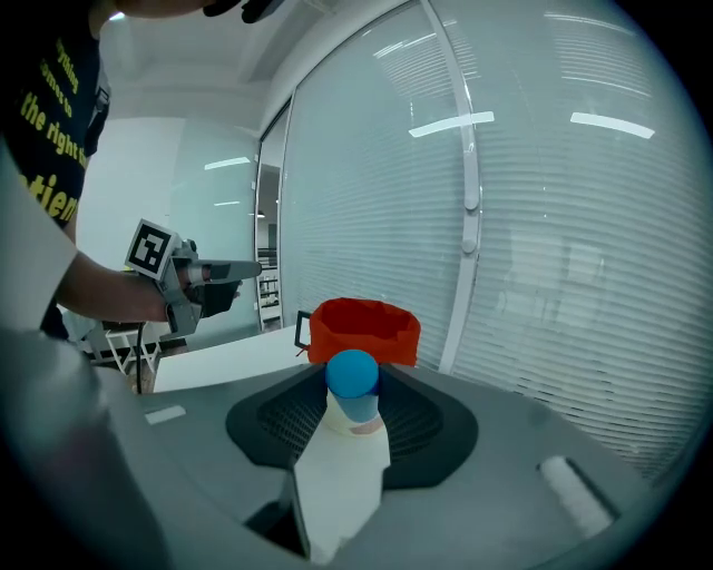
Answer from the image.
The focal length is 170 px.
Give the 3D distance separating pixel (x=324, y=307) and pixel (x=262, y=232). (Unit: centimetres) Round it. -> Around 211cm.
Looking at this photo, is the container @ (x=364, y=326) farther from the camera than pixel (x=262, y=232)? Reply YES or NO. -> NO.
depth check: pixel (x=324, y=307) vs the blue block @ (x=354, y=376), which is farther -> Pixel (x=324, y=307).
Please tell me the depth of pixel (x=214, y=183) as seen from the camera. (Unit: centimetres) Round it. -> Around 124cm.
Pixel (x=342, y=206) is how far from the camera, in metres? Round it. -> Around 0.62m.
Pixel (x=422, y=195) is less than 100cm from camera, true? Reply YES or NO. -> YES.
